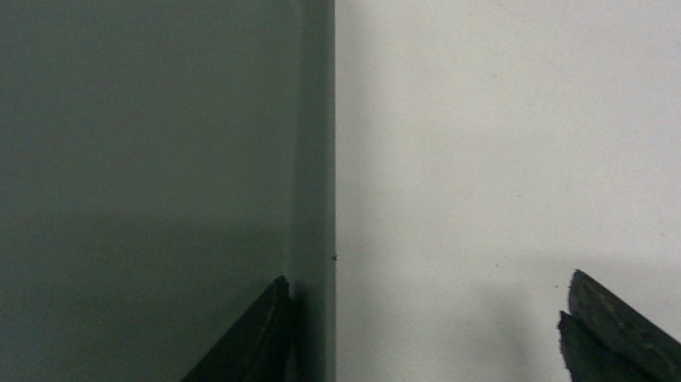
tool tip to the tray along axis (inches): 2.2
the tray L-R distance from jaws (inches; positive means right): -2.8
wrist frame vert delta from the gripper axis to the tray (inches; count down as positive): -1.4
